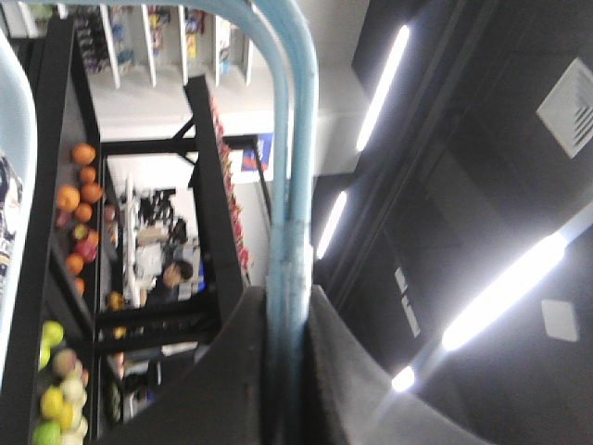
camera range to the spot at (290, 273) - 3.9 in.
camera range to the spot at (299, 238) - 4.0 in.
camera depth of the spot at (304, 90) - 3.8 in.
depth margin the spot at (297, 66) over the spot at (237, 378) - 0.8 in.
the spot at (308, 204) depth estimate - 4.1 in.
distance from camera to the spot at (296, 281) - 3.9 in.
